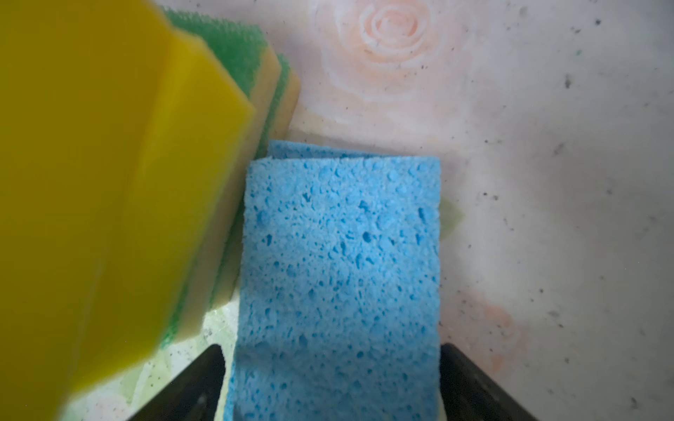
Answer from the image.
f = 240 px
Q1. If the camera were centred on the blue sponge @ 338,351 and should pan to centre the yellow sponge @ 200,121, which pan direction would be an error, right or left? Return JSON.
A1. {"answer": "right"}

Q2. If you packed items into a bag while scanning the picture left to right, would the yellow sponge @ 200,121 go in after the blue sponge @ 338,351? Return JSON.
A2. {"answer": "no"}

